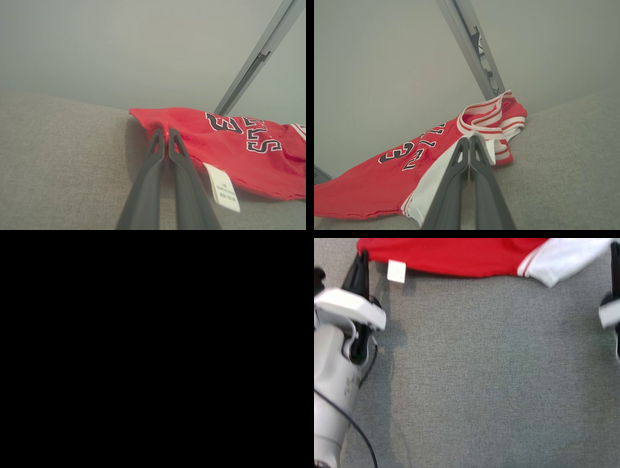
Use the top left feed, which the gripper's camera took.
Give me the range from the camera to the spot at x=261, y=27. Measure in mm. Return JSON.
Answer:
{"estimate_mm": 376}
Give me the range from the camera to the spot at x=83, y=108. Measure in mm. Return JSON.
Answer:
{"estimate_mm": 249}
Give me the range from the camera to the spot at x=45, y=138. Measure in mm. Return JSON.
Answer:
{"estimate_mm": 188}
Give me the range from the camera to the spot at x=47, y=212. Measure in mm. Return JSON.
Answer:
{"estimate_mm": 130}
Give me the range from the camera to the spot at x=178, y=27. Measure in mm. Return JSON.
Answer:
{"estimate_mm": 384}
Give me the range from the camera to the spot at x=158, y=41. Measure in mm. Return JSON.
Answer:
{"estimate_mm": 405}
